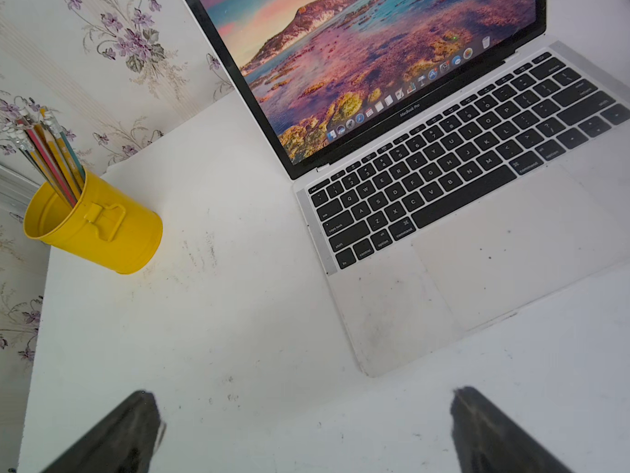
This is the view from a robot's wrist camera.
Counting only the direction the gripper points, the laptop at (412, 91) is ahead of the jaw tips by 0.290 meters.
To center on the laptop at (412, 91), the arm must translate right.
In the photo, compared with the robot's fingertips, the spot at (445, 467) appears lower.
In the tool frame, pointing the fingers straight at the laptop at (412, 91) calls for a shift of 0.113 meters right and 0.061 meters up.
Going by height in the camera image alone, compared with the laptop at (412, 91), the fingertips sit lower.
